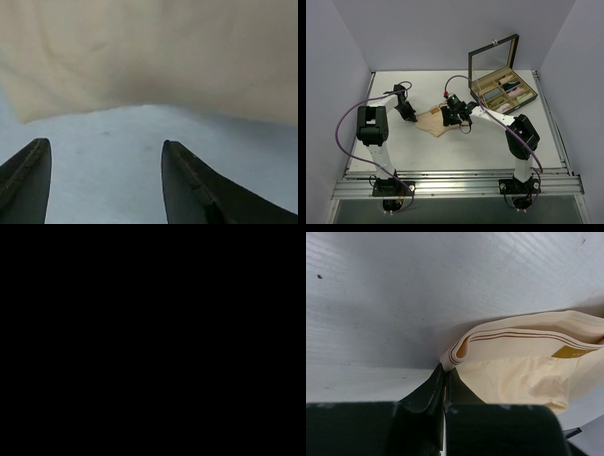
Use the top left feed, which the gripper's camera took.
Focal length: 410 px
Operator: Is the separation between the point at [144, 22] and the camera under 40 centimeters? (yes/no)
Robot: yes
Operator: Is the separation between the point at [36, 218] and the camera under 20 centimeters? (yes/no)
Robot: yes
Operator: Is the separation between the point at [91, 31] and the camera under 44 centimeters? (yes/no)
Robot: yes
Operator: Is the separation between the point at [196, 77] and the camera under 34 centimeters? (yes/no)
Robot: yes
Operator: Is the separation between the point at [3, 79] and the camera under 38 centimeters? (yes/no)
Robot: yes
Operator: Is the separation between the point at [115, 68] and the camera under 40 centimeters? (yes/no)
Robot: yes
